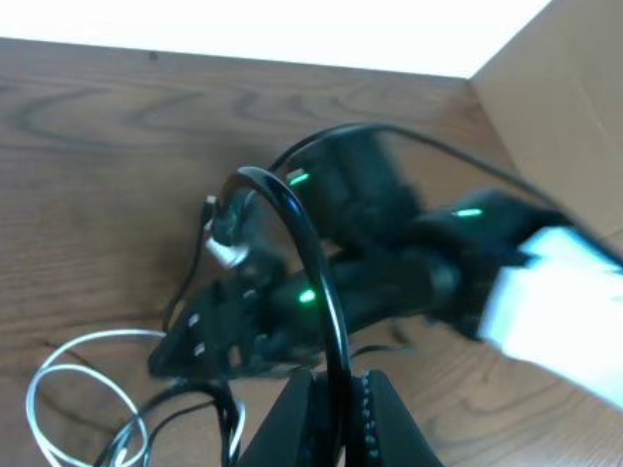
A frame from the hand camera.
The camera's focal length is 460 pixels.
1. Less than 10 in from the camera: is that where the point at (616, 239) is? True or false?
false
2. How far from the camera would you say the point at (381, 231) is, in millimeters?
265 mm
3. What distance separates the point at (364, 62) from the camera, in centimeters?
76.9 cm
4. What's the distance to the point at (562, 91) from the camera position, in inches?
31.3 in
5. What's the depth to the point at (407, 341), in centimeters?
56.7 cm
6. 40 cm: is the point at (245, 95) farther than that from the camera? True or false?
true
